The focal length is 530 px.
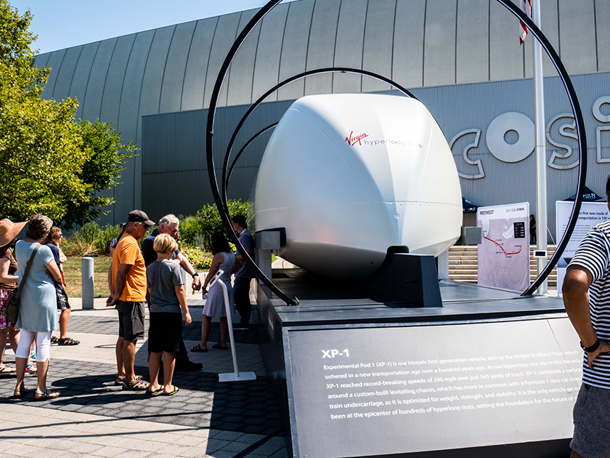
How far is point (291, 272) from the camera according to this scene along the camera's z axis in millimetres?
8808

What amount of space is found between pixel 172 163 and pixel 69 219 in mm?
6012

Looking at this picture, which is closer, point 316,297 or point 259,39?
point 316,297

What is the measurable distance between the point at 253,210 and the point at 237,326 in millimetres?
2732

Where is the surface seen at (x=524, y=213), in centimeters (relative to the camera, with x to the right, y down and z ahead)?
(334, -24, 791)

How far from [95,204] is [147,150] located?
5.07 m

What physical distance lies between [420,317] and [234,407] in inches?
80.4

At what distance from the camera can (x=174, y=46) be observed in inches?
1207

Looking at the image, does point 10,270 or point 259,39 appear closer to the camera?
point 10,270

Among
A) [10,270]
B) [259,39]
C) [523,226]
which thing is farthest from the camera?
[259,39]

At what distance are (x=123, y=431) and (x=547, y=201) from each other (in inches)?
858

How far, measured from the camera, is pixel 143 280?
5.62m

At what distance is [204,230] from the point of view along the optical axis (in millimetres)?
22129

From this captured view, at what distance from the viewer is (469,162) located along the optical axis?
23.3 m

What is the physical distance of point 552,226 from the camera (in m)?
22.6

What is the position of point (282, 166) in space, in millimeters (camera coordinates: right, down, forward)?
(-250, -684, 5827)

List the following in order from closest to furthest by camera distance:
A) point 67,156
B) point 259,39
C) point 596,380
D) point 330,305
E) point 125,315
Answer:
point 596,380 < point 330,305 < point 125,315 < point 67,156 < point 259,39

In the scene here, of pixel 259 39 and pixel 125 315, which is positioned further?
pixel 259 39

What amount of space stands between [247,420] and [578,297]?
3.07 metres

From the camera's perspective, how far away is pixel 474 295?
198 inches

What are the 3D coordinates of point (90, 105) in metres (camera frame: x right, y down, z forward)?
(-13.01, -7.52, 32.49)

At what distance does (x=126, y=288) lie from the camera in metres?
5.48

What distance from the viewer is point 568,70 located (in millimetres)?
23276
